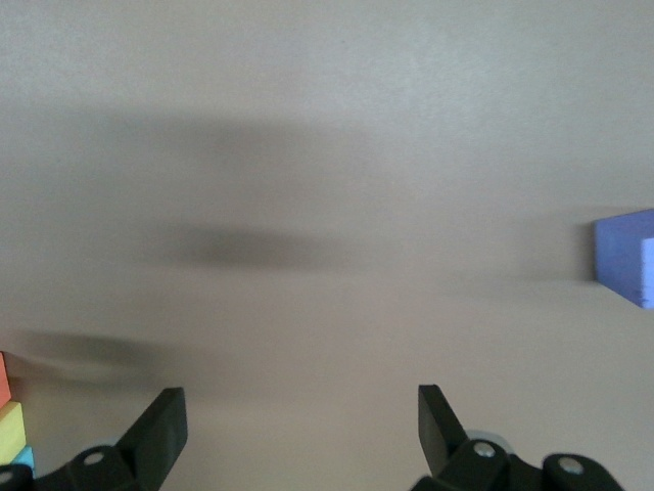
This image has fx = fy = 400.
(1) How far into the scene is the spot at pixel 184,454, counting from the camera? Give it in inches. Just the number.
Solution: 17
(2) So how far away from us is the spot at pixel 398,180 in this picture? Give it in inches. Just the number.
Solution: 14
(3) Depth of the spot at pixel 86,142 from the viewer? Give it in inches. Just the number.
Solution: 13
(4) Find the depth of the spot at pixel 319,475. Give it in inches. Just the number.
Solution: 18
